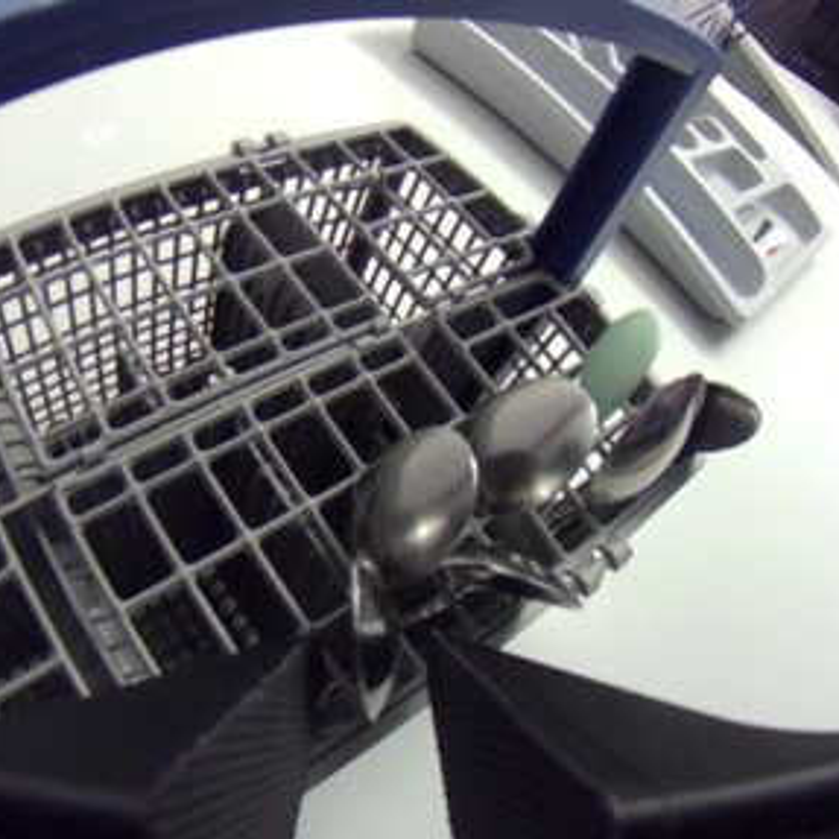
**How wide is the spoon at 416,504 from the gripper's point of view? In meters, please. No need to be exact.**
about 0.02 metres

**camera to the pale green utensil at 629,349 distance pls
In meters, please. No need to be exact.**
about 0.15 metres

